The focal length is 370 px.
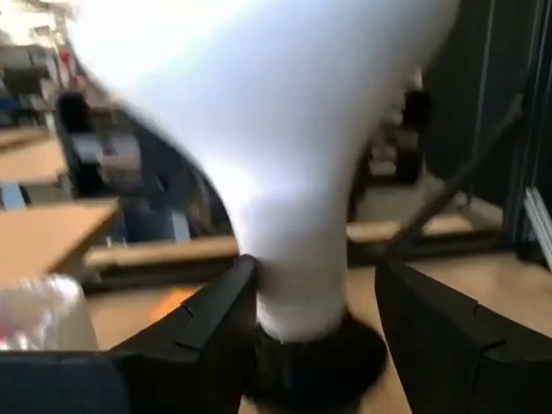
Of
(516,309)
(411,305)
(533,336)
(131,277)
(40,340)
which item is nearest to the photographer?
(533,336)

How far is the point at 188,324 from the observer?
6.5 centimetres

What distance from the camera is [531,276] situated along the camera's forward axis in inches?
20.67

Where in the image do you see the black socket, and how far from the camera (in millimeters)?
[315,355], 120 millimeters

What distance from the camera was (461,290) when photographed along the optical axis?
506mm

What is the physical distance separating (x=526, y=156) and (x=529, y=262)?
16.5 cm

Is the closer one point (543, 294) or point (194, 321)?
point (194, 321)

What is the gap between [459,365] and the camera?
6.3 centimetres

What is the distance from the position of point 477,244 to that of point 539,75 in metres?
0.27

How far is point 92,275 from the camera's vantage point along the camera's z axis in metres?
0.58

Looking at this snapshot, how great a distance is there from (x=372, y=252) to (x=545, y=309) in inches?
9.60

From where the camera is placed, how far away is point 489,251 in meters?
0.60

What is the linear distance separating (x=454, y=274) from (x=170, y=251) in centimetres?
46.0

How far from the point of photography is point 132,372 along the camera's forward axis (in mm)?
35

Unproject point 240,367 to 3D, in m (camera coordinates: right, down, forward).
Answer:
(-0.007, 0.034, 0.079)

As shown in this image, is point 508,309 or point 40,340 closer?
point 40,340

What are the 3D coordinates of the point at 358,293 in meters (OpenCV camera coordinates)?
(0.116, 0.122, 0.520)

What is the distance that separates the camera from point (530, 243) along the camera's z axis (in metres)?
0.56
